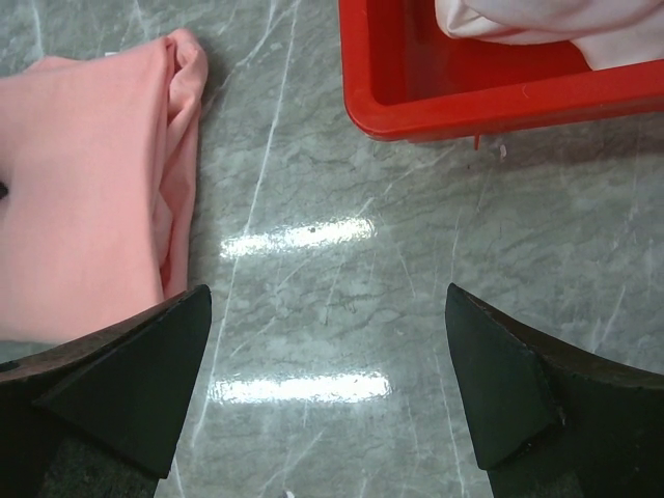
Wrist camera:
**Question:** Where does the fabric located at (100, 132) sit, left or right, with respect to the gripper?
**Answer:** Left, I think.

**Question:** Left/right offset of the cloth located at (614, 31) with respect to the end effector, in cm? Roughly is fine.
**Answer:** Should be 14 cm to the right.

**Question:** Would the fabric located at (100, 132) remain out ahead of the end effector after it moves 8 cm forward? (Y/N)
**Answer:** Y

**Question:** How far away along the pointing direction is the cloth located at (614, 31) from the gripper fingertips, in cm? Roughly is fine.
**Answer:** Something like 14 cm.

